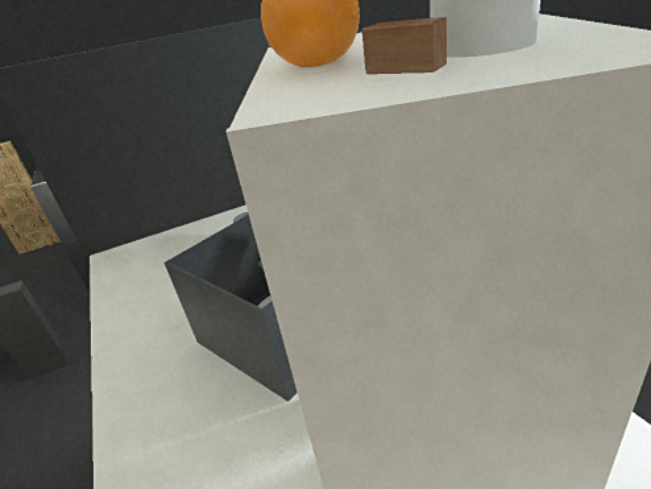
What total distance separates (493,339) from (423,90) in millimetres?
187

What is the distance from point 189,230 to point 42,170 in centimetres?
44.5

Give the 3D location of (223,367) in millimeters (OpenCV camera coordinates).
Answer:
(-216, 259, 924)

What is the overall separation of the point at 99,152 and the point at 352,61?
3.976 feet

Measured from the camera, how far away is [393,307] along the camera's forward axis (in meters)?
0.31

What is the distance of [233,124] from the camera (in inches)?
9.95

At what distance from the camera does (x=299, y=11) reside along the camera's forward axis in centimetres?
32.6

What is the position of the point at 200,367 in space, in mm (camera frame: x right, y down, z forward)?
(-266, 262, 934)

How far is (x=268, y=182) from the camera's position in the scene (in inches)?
10.05

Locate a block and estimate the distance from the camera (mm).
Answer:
[405,46], 292 mm

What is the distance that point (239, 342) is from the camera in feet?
2.74

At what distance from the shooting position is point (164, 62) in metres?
1.33

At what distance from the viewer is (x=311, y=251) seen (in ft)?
0.92

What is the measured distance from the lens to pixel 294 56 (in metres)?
0.35

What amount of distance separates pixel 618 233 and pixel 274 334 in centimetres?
56.0
